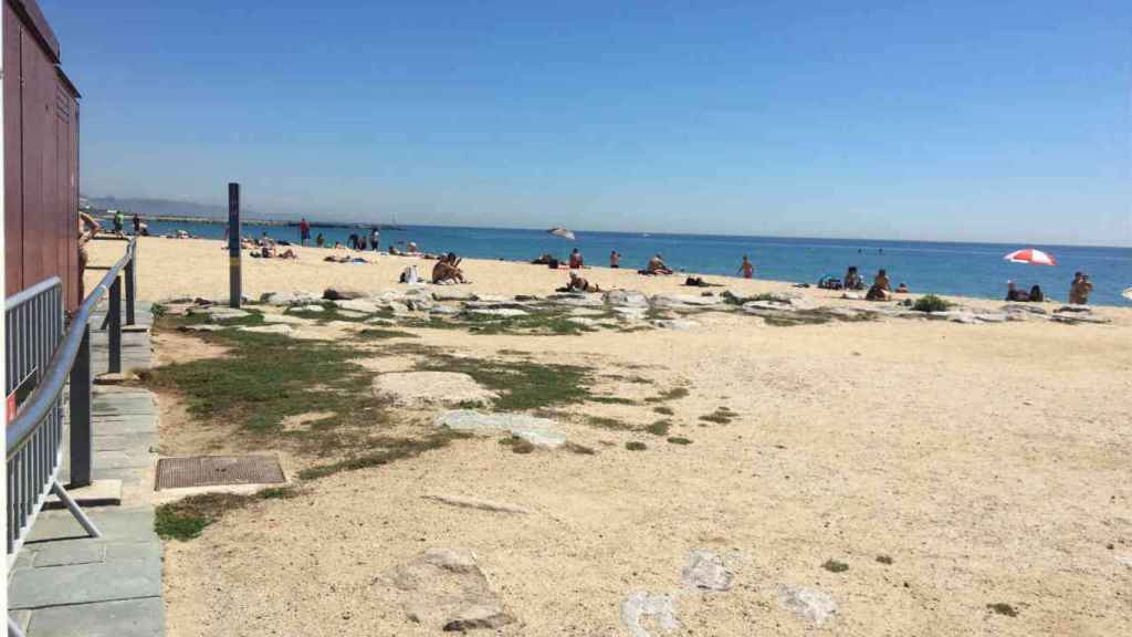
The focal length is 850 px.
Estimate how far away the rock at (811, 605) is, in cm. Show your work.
Edges: (780, 590), (835, 616)
Physical span ≈ 30.8 cm
Span in the image = √((835 − 780)² + (616 − 590)²) = 61 px
Depth = focal length × physical span / span in the image = 850 × 30.8 / 61 = 429.2 cm
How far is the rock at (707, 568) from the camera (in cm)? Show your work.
Edges: (682, 573), (732, 574)
Physical span ≈ 27.1 cm
Span in the image = √((732 − 682)² + (574 − 573)²) = 50 px
Depth = focal length × physical span / span in the image = 850 × 27.1 / 50 = 460.7 cm
